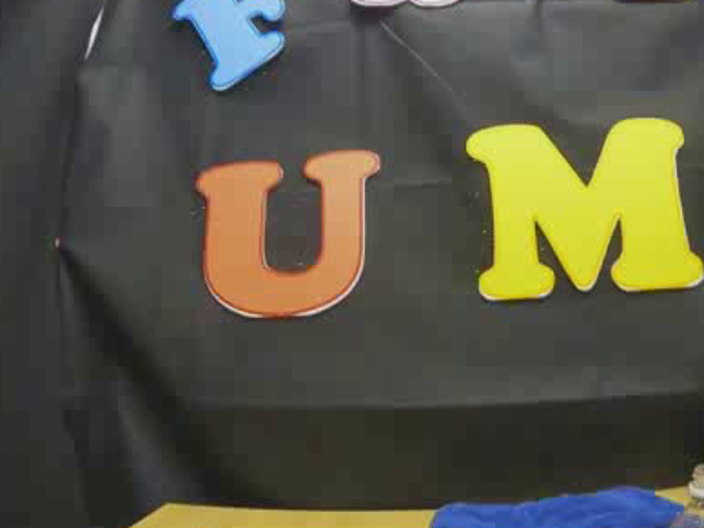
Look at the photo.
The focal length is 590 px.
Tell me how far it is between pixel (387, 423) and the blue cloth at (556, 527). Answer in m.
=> 0.295m.
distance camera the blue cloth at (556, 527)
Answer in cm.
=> 55.1cm.
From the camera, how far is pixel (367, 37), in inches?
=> 36.5in.
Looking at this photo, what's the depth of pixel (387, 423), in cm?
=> 77.4cm.
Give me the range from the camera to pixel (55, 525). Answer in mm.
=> 790mm.
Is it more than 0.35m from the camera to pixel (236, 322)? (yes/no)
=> Yes.
